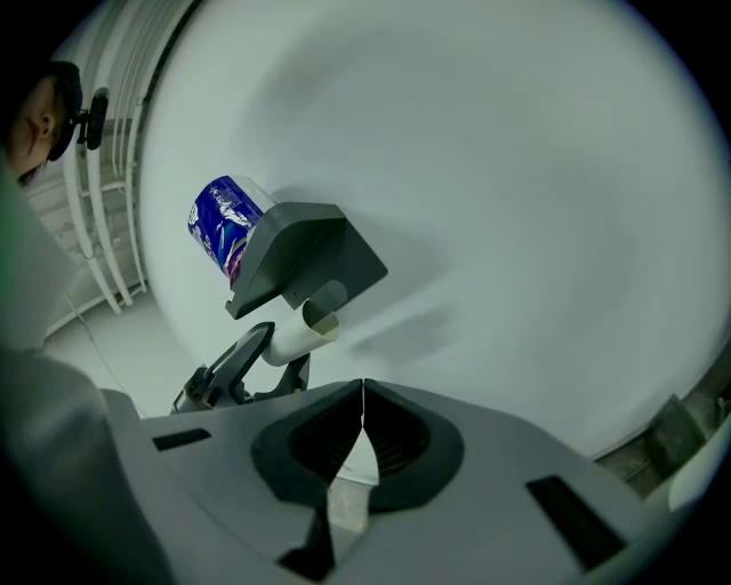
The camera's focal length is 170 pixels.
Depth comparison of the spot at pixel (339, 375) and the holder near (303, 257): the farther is the spot at pixel (339, 375).
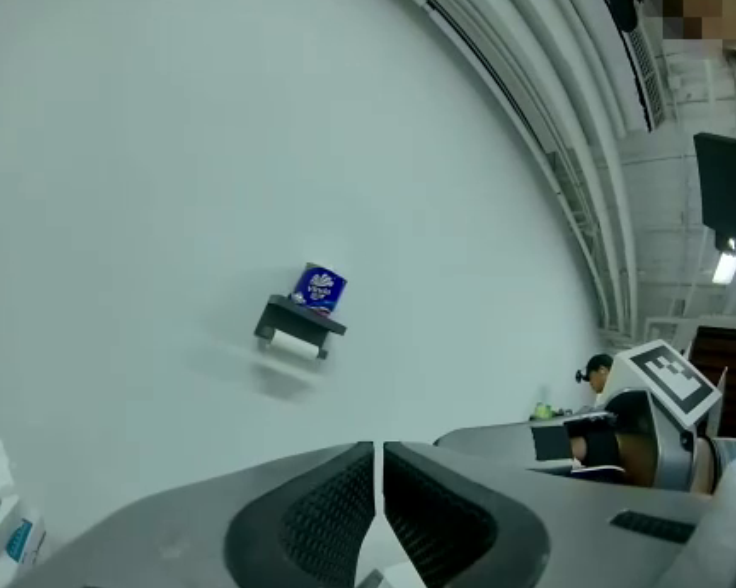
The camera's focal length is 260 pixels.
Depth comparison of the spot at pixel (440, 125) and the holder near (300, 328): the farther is the spot at pixel (440, 125).
